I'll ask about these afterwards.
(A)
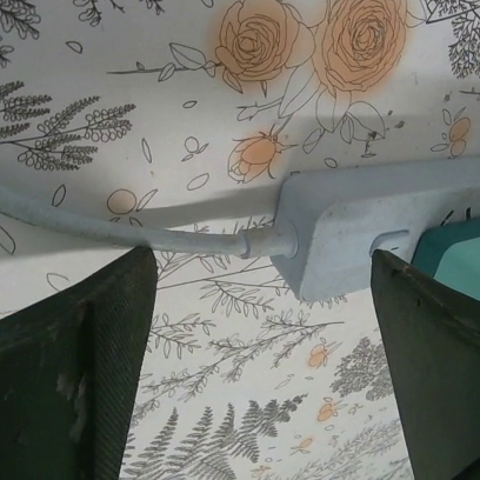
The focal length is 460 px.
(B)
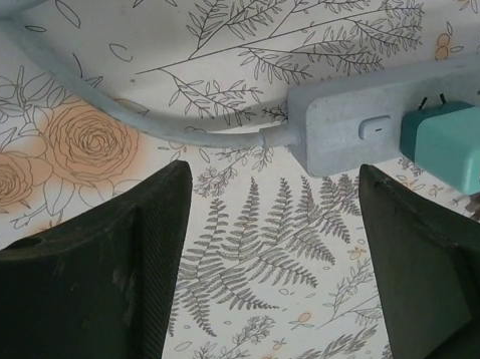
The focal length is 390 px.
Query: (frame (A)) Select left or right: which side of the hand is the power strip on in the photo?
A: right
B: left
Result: A: right
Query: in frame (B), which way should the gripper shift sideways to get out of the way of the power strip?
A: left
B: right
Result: A: left
